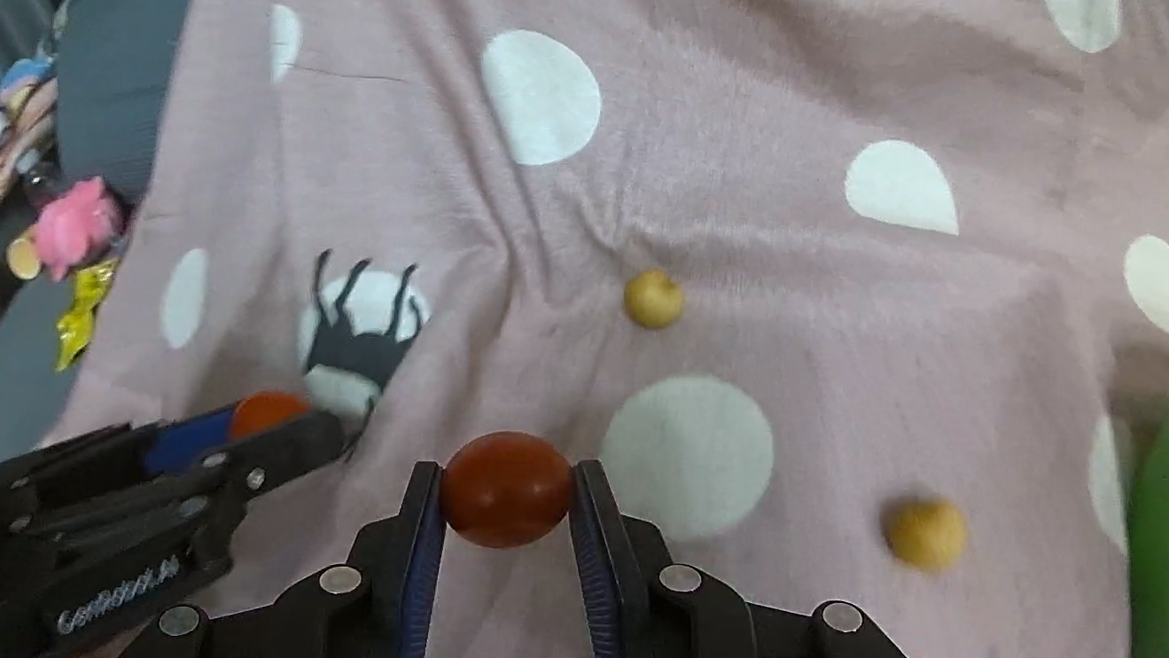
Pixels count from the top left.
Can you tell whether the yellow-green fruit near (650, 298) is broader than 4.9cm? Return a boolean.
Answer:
False
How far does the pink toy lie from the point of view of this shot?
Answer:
~47.7cm
